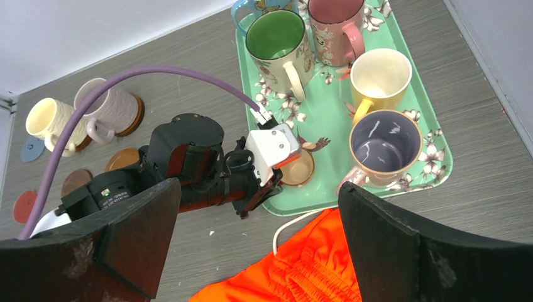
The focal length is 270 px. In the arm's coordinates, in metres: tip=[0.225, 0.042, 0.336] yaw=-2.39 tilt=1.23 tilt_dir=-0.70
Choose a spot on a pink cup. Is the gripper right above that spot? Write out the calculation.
Pink cup: at (335, 15)
Where the gripper would land: (320, 227)
Error right in the image ≈ 0.058 m
Error up in the image ≈ 0.308 m
Image right, in the arm's axes = (cos(yaw), sin(yaw)) = (cos(-2.39), sin(-2.39)) = (-0.731, -0.683)
Image up, in the arm's axes = (-sin(yaw), cos(yaw)) = (0.683, -0.731)
Move = error right × image right + error up × image up = 0.058 × (-0.731, -0.683) + 0.308 × (0.683, -0.731) = (0.168, -0.265) m
Goal = tip + move = (0.225, 0.042) + (0.168, -0.265) = (0.393, -0.223) m
Distance to move = √(0.168² + (-0.265)²) = 0.314 m
Lined up (within 0.02 m)? 0.314 ≥ 0.02, so no
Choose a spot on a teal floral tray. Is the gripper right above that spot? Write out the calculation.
Teal floral tray: at (317, 117)
Where the gripper would land: (320, 227)
Error right in the image ≈ 0.006 m
Error up in the image ≈ 0.195 m
Image right, in the arm's axes = (cos(yaw), sin(yaw)) = (cos(-2.39), sin(-2.39)) = (-0.731, -0.683)
Image up, in the arm's axes = (-sin(yaw), cos(yaw)) = (0.683, -0.731)
Move = error right × image right + error up × image up = 0.006 × (-0.731, -0.683) + 0.195 × (0.683, -0.731) = (0.129, -0.147) m
Goal = tip + move = (0.225, 0.042) + (0.129, -0.147) = (0.354, -0.105) m
Distance to move = √(0.129² + (-0.147)²) = 0.196 m
Lined up (within 0.02 m)? 0.196 ≥ 0.02, so no
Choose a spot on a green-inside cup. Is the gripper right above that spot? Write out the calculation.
Green-inside cup: at (276, 31)
Where the gripper would land: (320, 227)
Error right in the image ≈ -0.045 m
Error up in the image ≈ 0.338 m
Image right, in the arm's axes = (cos(yaw), sin(yaw)) = (cos(-2.39), sin(-2.39)) = (-0.731, -0.683)
Image up, in the arm's axes = (-sin(yaw), cos(yaw)) = (0.683, -0.731)
Move = error right × image right + error up × image up = -0.045 × (-0.731, -0.683) + 0.338 × (0.683, -0.731) = (0.264, -0.216) m
Goal = tip + move = (0.225, 0.042) + (0.264, -0.216) = (0.489, -0.174) m
Distance to move = √(0.264² + (-0.216)²) = 0.341 m
Lined up (within 0.02 m)? 0.341 ≥ 0.02, so no
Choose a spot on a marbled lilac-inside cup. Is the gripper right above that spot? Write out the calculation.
Marbled lilac-inside cup: at (385, 136)
Where the gripper would land: (320, 227)
Error right in the image ≈ 0.111 m
Error up in the image ≈ 0.130 m
Image right, in the arm's axes = (cos(yaw), sin(yaw)) = (cos(-2.39), sin(-2.39)) = (-0.731, -0.683)
Image up, in the arm's axes = (-sin(yaw), cos(yaw)) = (0.683, -0.731)
Move = error right × image right + error up × image up = 0.111 × (-0.731, -0.683) + 0.130 × (0.683, -0.731) = (0.008, -0.171) m
Goal = tip + move = (0.225, 0.042) + (0.008, -0.171) = (0.233, -0.129) m
Distance to move = √(0.008² + (-0.171)²) = 0.171 m
Lined up (within 0.02 m)? 0.171 ≥ 0.02, so no
